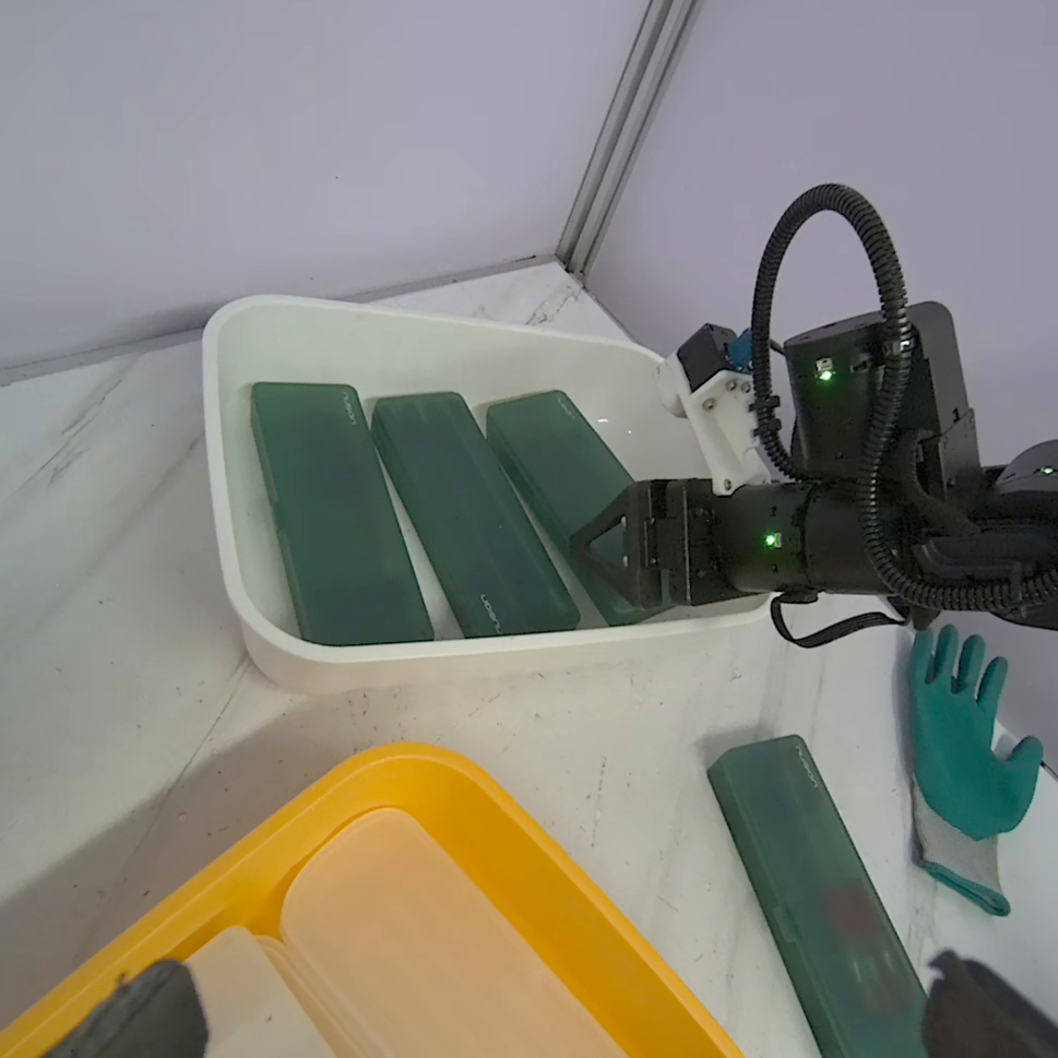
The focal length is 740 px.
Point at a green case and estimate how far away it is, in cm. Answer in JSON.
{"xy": [830, 926], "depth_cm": 43.0}
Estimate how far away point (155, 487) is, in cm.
44.0
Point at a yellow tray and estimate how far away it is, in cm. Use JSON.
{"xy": [423, 780], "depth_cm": 34.5}
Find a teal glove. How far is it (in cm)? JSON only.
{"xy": [976, 789], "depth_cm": 55.6}
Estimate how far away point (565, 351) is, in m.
0.566
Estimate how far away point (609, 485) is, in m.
0.552
